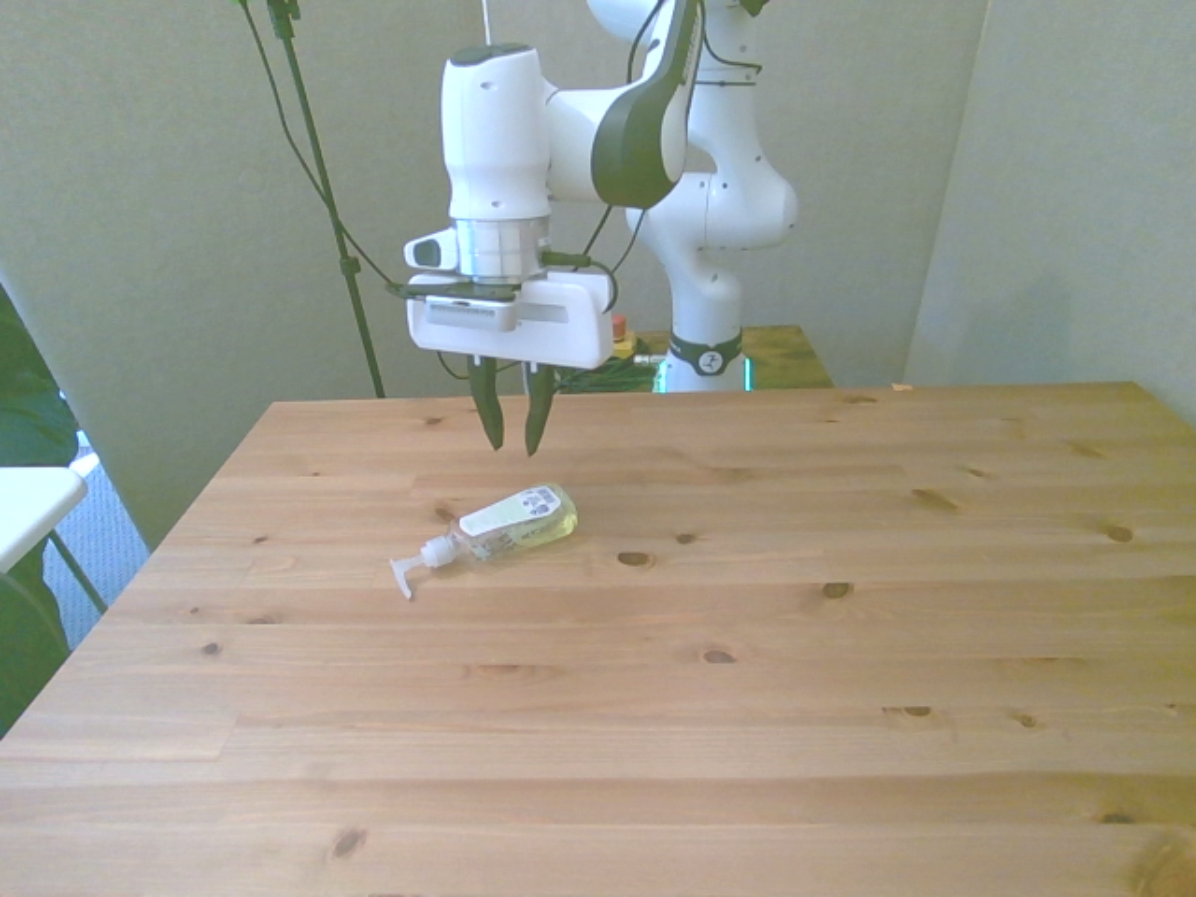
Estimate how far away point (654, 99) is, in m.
0.60
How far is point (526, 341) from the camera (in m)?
0.65
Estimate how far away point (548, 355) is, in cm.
65.2
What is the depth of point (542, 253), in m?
0.63
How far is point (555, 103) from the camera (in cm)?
63.0
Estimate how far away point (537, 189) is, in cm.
61.0
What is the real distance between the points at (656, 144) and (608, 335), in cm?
16.1
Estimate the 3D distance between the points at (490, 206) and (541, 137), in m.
0.07
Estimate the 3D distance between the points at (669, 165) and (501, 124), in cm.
14.7
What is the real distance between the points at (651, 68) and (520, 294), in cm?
22.5
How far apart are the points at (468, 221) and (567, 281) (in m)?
0.09
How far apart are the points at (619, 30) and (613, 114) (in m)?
0.21
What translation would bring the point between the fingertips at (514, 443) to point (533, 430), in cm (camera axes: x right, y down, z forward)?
2.1, -1.2, -2.3
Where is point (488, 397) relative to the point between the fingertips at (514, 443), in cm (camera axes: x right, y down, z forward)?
-2.2, -4.5, -2.4
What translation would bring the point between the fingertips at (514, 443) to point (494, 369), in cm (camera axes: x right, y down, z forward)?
-1.6, -7.1, -2.8
